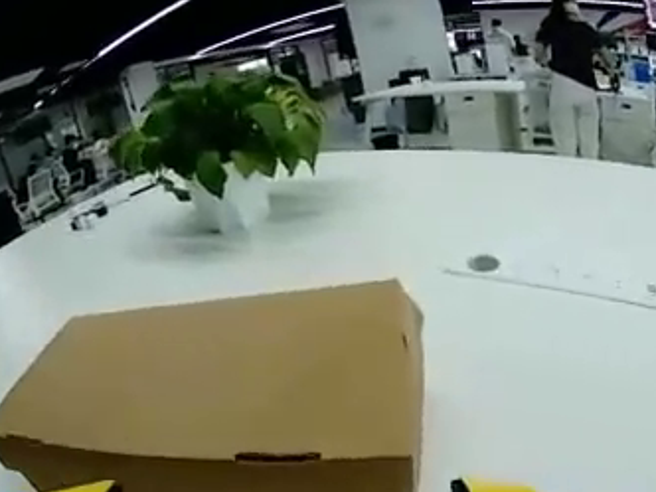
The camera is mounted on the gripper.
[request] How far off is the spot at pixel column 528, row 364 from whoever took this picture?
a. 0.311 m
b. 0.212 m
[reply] a. 0.311 m
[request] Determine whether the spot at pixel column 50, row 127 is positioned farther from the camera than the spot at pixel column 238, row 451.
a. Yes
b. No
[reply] a. Yes
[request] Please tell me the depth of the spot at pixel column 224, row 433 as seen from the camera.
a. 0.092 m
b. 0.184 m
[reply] b. 0.184 m
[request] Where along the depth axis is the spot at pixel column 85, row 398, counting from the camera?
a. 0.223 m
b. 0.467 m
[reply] a. 0.223 m
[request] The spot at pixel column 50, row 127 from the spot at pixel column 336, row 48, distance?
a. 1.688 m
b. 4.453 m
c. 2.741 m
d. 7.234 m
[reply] b. 4.453 m
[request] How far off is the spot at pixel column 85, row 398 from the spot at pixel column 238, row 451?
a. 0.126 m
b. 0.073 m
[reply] a. 0.126 m
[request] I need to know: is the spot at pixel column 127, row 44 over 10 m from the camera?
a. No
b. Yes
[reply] a. No
